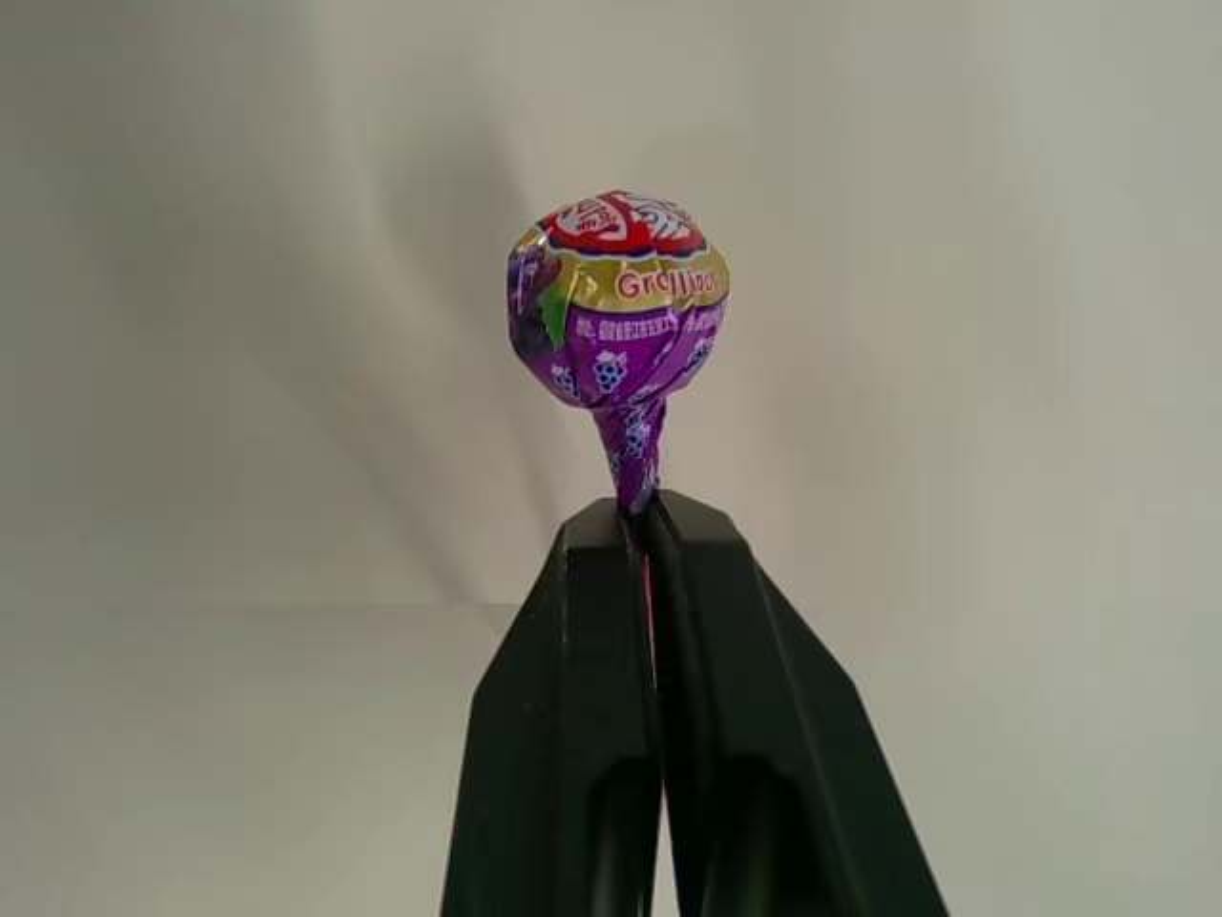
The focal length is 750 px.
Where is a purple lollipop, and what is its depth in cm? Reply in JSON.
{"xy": [615, 304], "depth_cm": 8.1}
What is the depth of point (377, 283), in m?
0.121
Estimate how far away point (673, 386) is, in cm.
8.8
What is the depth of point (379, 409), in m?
0.122
